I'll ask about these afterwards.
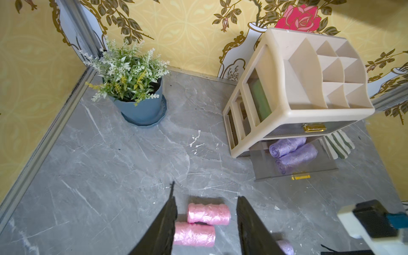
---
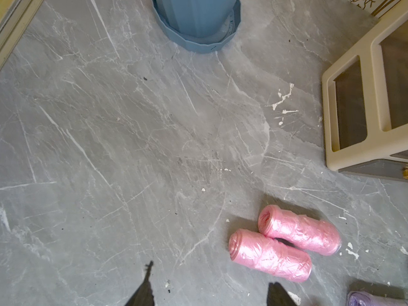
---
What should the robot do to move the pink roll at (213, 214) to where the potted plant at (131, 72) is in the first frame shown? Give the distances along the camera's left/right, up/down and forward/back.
Left 17.1 cm, then up 29.7 cm, then back 4.3 cm.

